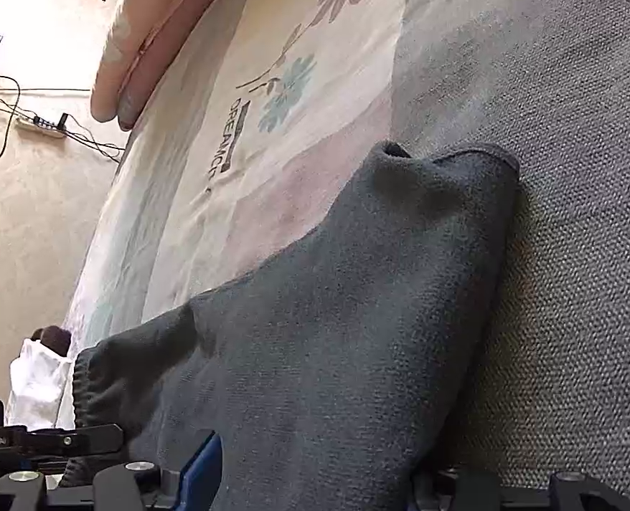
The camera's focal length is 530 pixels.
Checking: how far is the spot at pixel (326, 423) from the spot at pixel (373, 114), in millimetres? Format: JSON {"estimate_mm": 161}
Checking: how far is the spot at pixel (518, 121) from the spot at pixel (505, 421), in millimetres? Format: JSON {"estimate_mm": 93}
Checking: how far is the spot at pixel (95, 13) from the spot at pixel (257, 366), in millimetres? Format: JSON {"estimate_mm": 2475}
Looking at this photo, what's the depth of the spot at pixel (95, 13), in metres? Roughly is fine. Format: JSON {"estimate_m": 2.13}
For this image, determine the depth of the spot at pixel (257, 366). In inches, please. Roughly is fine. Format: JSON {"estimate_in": 7}
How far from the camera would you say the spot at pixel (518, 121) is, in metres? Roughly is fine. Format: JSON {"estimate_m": 0.16}
